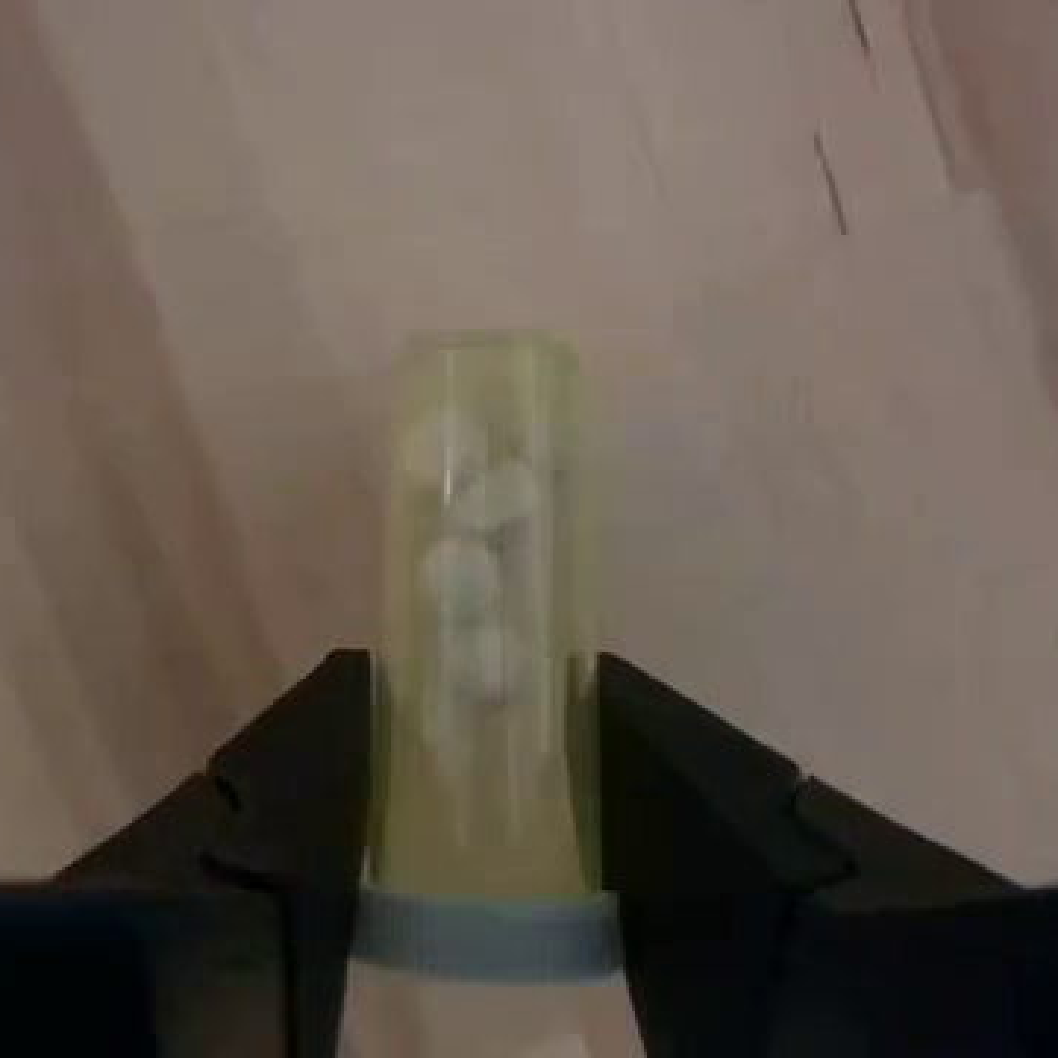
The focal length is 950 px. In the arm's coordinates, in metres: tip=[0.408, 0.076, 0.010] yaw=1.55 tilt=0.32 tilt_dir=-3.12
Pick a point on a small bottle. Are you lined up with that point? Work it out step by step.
Small bottle: at (480, 633)
Going straight down, the gripper lands at: (485, 703)
Offset right in the image ~ -0.001 m
Offset up in the image ~ 0.010 m
Image right, in the arm's axes = (cos(yaw), sin(yaw)) = (cos(1.55), sin(1.55)) = (0.021, 1.000)
Image up, in the arm's axes = (-sin(yaw), cos(yaw)) = (-1.000, 0.021)
Move = offset right * image right + offset up * image up = -0.001 * (0.021, 1.000) + 0.010 * (-1.000, 0.021) = (-0.010, -0.001) m
Target = tip + move = (0.408, 0.076) + (-0.010, -0.001) = (0.398, 0.075) m
Length of the move = sqrt((-0.010)**2 + (-0.001)**2) = 0.010 m
Lined up (within 0.02 m)? 0.010 < 0.02, so yes
